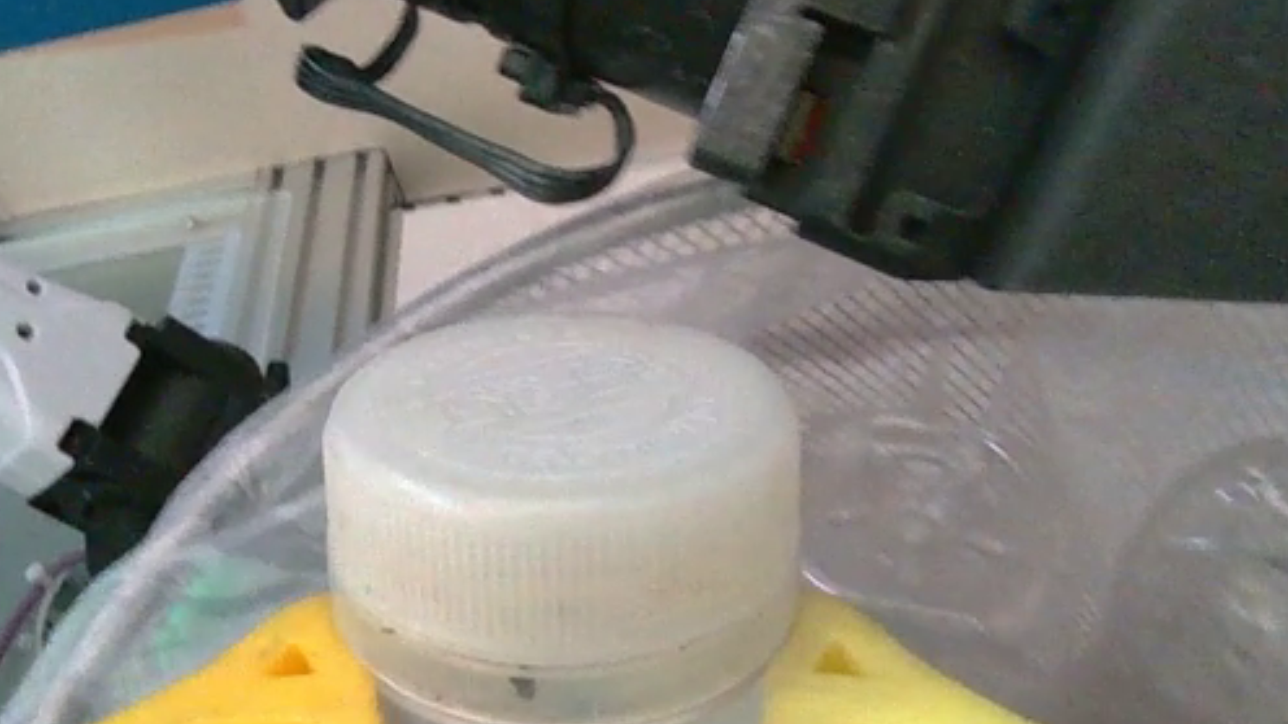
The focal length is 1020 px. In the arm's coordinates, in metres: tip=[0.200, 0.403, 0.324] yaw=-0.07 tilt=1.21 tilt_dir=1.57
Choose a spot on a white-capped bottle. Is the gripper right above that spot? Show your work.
White-capped bottle: at (564, 494)
Spot straight below the gripper: (570, 675)
Offset right in the picture ≈ 0.004 m
Offset up in the picture ≈ 0.000 m
Picture right, in the arm's axes = (cos(yaw), sin(yaw)) = (cos(-0.07), sin(-0.07)) = (0.998, -0.070)
Picture up, in the arm's axes = (-sin(yaw), cos(yaw)) = (0.070, 0.998)
Move = offset right × picture right + offset up × picture up = 0.004 × (0.998, -0.070) + 0.000 × (0.070, 0.998) = (0.004, 0.000) m
Target = tip + move = (0.200, 0.403) + (0.004, 0.000) = (0.204, 0.403) m
Length of the move = √(0.004² + 0.000²) = 0.004 m
Lined up (within 0.02 m)? 0.004 < 0.02, so yes
